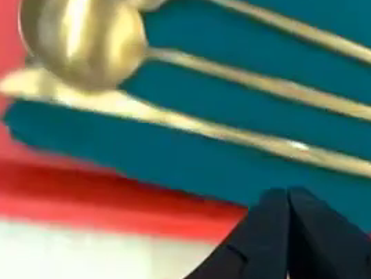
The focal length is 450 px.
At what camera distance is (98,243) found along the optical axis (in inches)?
8.47

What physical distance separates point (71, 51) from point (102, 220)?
75mm

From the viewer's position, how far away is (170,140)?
0.695 feet

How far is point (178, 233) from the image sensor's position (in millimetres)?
200

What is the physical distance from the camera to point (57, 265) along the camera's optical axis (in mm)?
214

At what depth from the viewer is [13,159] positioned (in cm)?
21.3

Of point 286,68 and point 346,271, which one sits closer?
point 346,271

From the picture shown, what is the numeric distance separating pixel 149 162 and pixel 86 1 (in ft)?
0.256

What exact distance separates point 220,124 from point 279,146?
0.031 m

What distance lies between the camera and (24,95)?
20.7 centimetres

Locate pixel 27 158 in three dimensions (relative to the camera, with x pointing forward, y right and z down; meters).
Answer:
(0.214, -0.072, 0.008)

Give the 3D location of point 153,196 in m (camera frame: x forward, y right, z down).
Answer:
(0.211, -0.014, 0.027)

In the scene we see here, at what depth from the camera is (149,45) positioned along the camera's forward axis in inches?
8.40

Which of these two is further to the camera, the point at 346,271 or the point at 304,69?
the point at 304,69

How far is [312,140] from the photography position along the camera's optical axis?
217mm

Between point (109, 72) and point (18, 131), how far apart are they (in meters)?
0.048

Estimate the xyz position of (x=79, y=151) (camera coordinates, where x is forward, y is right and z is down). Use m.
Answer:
(0.208, -0.047, 0.005)

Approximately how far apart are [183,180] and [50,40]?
8.6 cm

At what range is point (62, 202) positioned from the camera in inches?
7.81

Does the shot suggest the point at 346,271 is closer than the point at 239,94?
Yes

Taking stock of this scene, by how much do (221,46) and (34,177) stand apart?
0.106 metres
